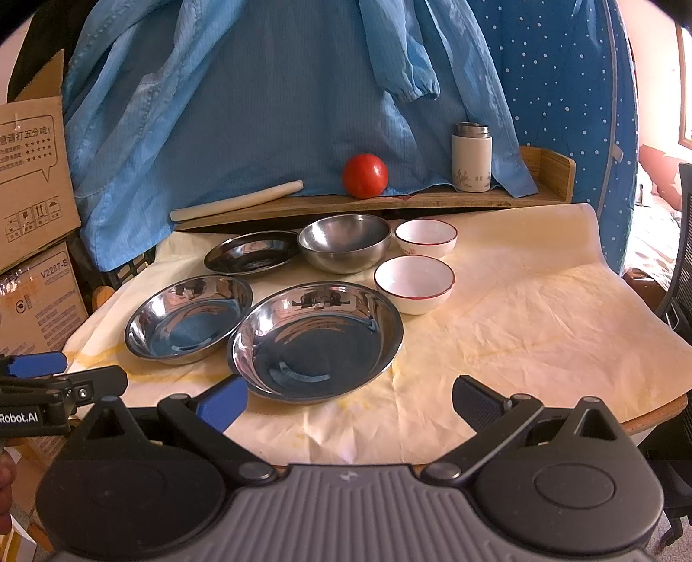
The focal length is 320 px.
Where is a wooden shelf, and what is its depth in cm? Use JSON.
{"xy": [389, 201], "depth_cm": 46.5}
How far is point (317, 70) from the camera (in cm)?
42.1
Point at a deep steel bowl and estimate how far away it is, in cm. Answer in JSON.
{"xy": [345, 242], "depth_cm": 45.4}
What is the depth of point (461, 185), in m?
0.464
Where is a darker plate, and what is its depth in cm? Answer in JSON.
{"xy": [253, 252], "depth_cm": 51.7}
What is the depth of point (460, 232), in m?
0.468
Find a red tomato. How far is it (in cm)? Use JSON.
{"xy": [364, 175], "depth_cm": 45.0}
